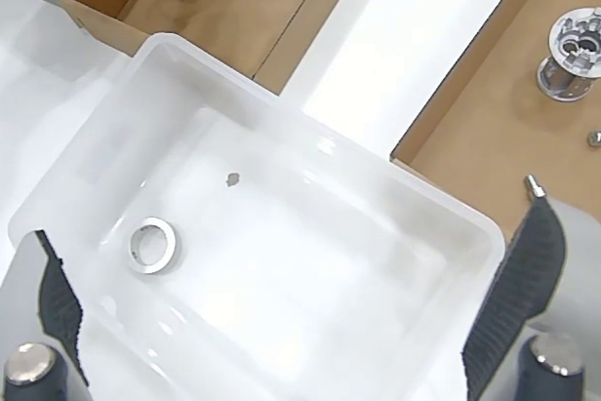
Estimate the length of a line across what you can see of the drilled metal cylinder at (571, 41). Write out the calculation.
Actual size ≈ 5.4 cm
Edge pixels: (556, 20), (599, 79)
Size in pixels = sqrt((599 - 556)^2 + (79 - 20)^2) = 73 px
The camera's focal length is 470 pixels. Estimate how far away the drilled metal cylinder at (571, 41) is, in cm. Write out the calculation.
Depth = focal length * actual size / size in pixels = 470 * 5.4 / 73 = 34.8 cm
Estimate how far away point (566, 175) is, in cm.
37.3
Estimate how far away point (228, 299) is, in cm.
39.8
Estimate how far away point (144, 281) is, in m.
0.411
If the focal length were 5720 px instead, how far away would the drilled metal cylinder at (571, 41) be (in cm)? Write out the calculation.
Depth = focal length * actual size / size in pixels = 5720 * 5.4 / 73 = 423.1 cm
